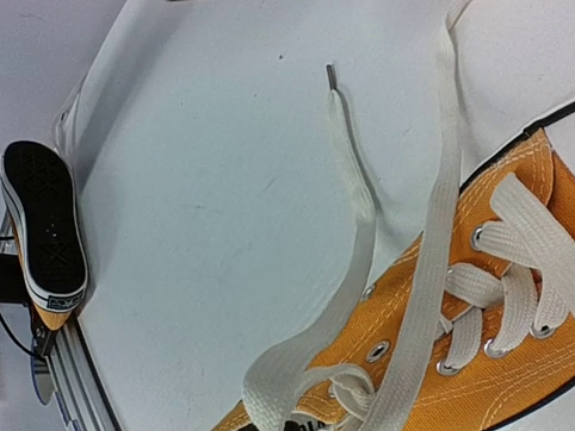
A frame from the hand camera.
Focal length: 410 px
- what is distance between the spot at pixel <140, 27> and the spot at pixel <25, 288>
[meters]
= 0.340
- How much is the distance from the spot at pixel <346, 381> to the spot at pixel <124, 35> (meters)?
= 0.473
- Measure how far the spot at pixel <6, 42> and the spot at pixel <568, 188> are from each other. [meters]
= 0.592
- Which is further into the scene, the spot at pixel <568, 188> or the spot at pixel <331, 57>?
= spot at pixel <331, 57>
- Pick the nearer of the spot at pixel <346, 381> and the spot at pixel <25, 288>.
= spot at pixel <346, 381>
